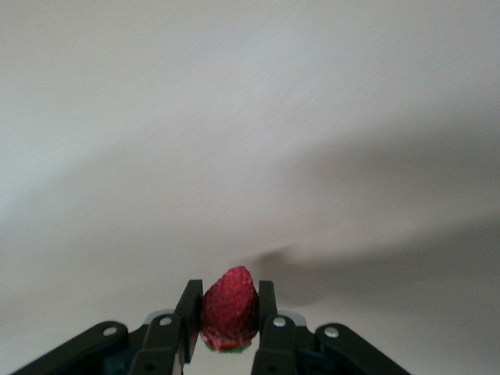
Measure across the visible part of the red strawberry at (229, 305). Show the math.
Actual size ≈ 3.5 cm
Edges: (229, 269), (229, 349)
Size in pixels = 349 − 269 = 80 px
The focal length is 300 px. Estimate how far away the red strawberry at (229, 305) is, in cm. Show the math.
Depth = focal length × actual size / size in pixels = 300 × 3.5 / 80 = 13.1 cm
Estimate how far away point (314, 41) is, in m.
0.148
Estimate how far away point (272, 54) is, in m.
0.155
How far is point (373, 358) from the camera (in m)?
0.095
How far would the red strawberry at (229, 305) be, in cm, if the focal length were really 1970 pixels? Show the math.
Depth = focal length × actual size / size in pixels = 1970 × 3.5 / 80 = 86.2 cm
